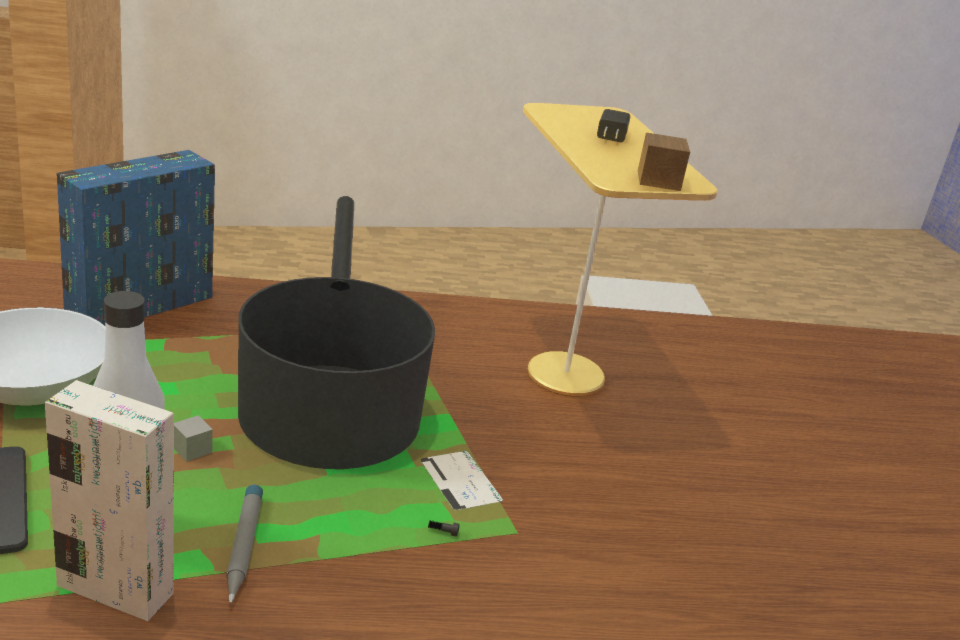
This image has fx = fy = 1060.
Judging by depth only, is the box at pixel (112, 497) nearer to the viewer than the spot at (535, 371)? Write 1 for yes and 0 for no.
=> 1
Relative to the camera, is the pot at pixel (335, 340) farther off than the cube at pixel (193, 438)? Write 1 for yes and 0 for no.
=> 1
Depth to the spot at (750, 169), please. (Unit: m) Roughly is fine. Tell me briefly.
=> It's roughly 4.2 m from the lens.
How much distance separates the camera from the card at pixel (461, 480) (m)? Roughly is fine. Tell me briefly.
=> About 1.1 m from the camera.
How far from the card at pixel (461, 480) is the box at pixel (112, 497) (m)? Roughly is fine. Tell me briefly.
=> It comes to 0.4 m.
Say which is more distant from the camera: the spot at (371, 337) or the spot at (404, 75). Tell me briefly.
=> Farther: the spot at (404, 75)
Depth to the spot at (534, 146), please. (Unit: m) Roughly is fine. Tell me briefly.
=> Around 3.8 m.
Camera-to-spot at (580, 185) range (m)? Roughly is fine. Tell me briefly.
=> Looks like 4.0 m.
